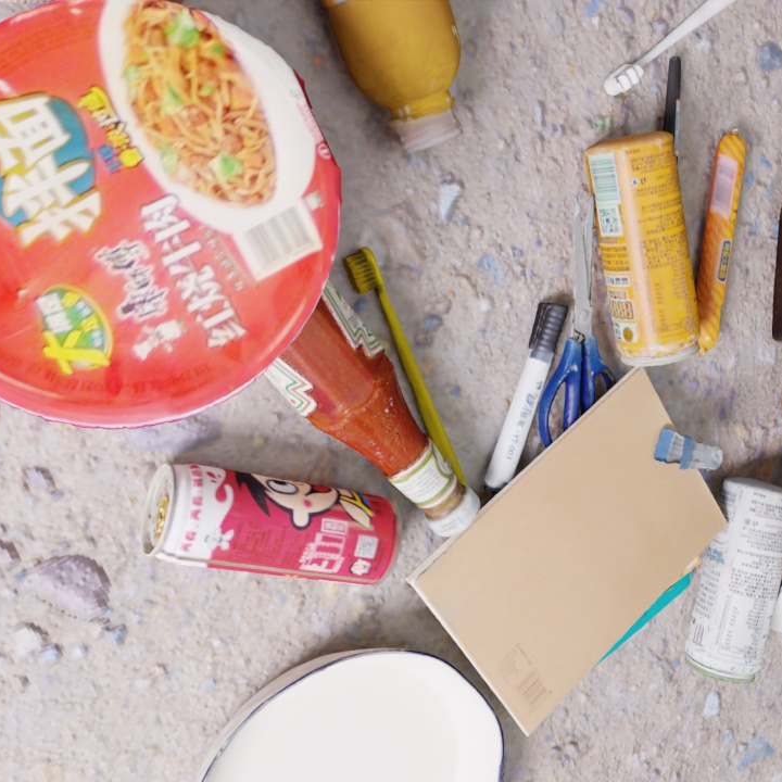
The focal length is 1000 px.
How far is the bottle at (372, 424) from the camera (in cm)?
56.5
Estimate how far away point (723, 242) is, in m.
0.702
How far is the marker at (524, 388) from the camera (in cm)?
64.8
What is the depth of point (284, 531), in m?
0.526
